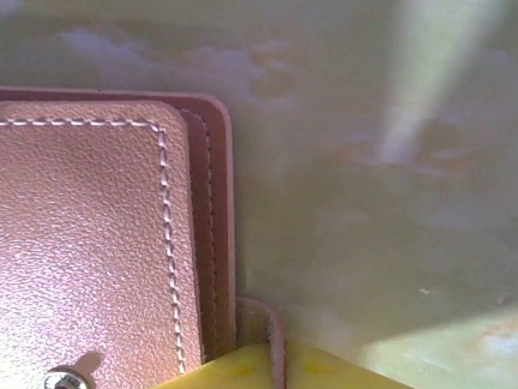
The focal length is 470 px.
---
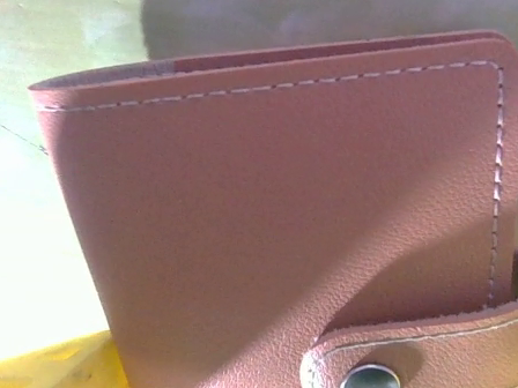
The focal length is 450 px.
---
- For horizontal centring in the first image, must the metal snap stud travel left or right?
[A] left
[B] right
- [B]
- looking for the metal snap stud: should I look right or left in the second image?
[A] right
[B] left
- [A]
